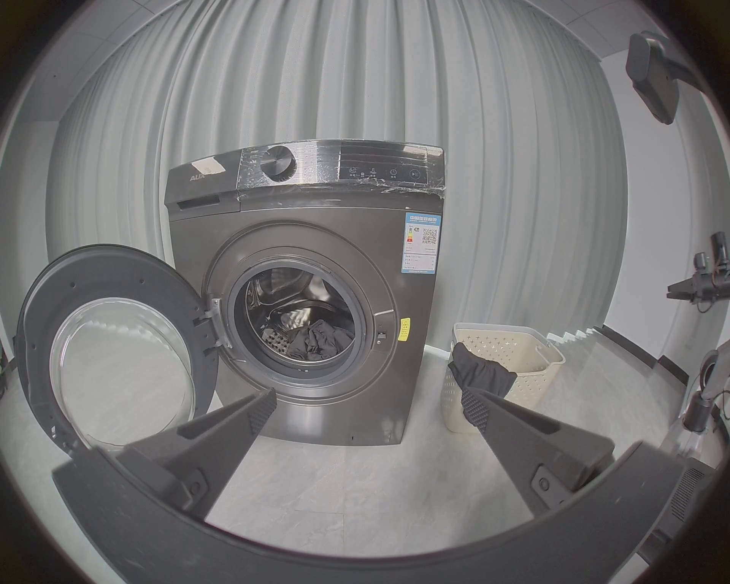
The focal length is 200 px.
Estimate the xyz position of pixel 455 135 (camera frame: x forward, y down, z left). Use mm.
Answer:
(742, -742, -433)

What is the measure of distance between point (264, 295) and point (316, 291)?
216 mm

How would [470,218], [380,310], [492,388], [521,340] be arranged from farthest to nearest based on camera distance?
[470,218], [521,340], [492,388], [380,310]

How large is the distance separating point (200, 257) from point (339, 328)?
45.4 cm

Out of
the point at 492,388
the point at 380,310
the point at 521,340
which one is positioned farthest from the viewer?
the point at 521,340

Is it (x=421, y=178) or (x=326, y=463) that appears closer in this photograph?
(x=421, y=178)

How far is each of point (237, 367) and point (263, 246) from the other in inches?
13.51

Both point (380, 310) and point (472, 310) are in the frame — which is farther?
point (472, 310)

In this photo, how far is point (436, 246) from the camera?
1.159 feet

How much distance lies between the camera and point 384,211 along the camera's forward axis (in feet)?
1.084

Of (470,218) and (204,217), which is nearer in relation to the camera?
(204,217)

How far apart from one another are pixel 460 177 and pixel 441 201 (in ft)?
2.269

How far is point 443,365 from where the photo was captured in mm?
987

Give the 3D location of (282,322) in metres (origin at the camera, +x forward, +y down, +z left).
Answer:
(0.743, 0.123, 0.323)

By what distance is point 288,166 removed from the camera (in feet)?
0.937

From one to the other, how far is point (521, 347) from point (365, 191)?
86.4 centimetres

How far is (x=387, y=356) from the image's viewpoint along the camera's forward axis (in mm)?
435

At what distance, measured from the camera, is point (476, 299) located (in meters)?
1.008

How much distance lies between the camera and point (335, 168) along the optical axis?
301 mm

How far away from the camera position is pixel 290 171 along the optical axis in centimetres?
29.9

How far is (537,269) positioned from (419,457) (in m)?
1.186

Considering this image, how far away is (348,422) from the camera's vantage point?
50.8 cm

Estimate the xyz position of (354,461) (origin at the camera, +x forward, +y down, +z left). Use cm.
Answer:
(51.9, 55.4, 3.3)
